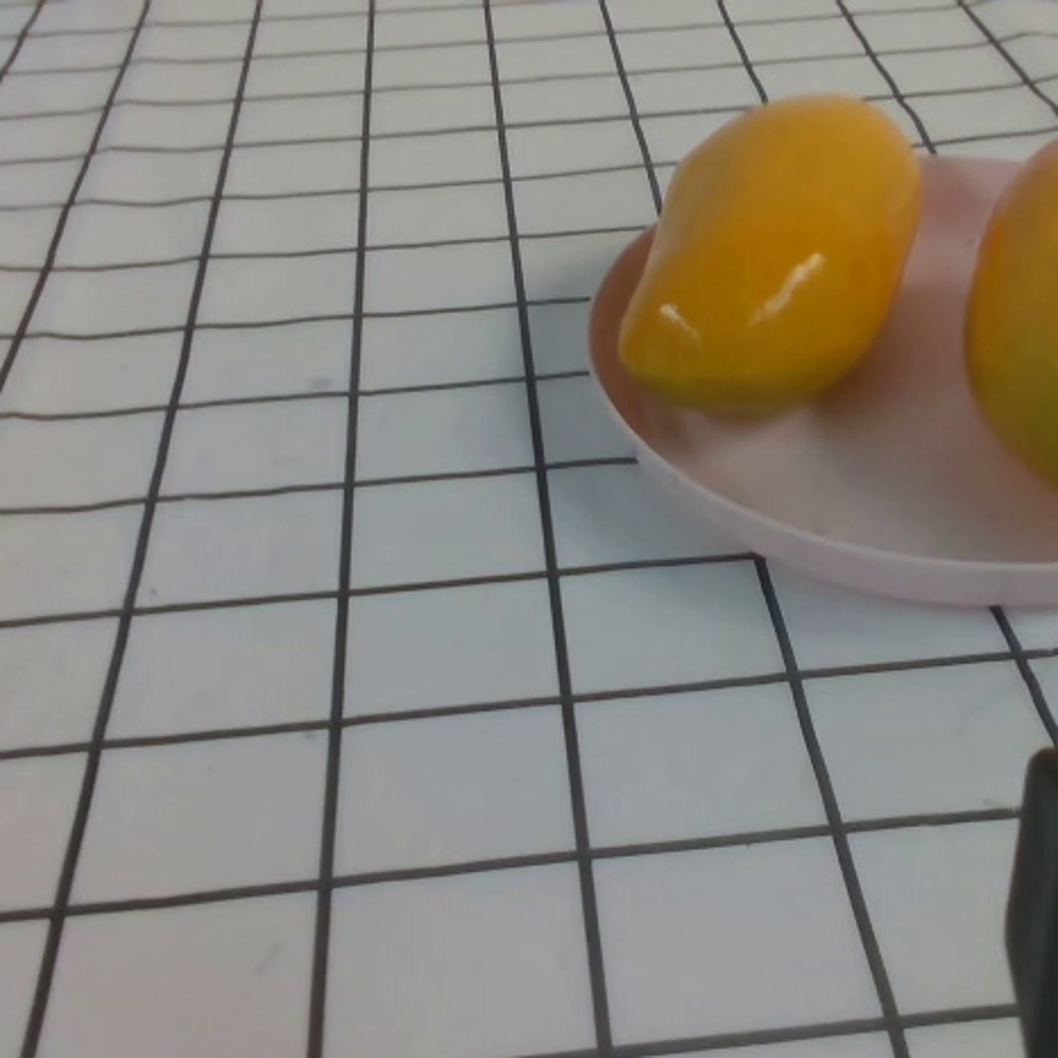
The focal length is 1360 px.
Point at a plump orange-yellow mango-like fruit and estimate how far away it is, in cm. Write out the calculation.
Pixel: (789, 214)
Opposite edges: (663, 216), (892, 294)
Apparent size = √((892 - 663)² + (294 - 216)²) = 242 px
Actual size ≈ 6.0 cm
Distance from the camera = focal length · actual size / apparent size = 1360 · 6.0 / 242 = 33.7 cm
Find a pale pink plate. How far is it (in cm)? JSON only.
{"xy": [880, 488], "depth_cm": 33.1}
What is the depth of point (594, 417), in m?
0.360
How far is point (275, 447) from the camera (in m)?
0.357
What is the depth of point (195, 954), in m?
0.247
